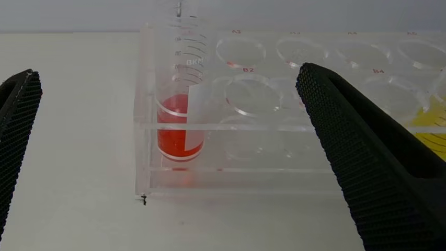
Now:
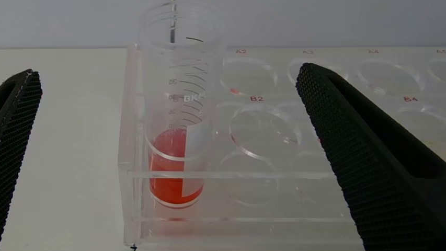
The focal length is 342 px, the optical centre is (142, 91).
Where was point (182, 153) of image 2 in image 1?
[185, 110]
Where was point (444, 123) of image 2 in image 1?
[406, 90]
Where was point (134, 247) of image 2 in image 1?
[144, 196]
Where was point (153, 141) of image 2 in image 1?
[162, 102]
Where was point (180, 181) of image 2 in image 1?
[183, 133]
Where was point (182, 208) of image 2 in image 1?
[185, 161]
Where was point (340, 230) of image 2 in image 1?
[318, 182]
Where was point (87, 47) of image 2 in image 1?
[98, 28]
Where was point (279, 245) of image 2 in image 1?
[267, 194]
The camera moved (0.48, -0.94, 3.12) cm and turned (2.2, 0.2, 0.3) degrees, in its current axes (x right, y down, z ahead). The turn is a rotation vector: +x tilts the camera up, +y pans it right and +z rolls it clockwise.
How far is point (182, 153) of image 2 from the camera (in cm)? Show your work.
Same point in image 1: (185, 110)
Lens distortion: small
Corrected for the turn = (185, 110) rotated by (-2.2, -0.2, -0.3) degrees = (184, 123)
Parallax in y = 123 - 153 = -30 px
Pixels from centre = 123 - 91 = 32 px
Depth = (focal length * move down - pixels from centre * move ahead) / parallax = (342 * (-0.94) - 32 * 3.12) / (-30) = (-321.48 - 99.84) / (-30) = -421.32 / (-30) = 14.0 cm
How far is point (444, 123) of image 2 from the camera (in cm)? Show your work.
Same point in image 1: (406, 90)
Lens distortion: small
Corrected for the turn = (406, 90) rotated by (-2.2, -0.2, -0.3) degrees = (404, 102)
Parallax in x = 404 - 444 = -40 px
Pixels from centre = 404 - 142 = 262 px
Depth = (focal length * move right - pixels from centre * move ahead) / parallax = (342 * 0.48 - 262 * 3.12) / (-40) = (164.16 - 817.44) / (-40) = -653.28 / (-40) = 16.3 cm
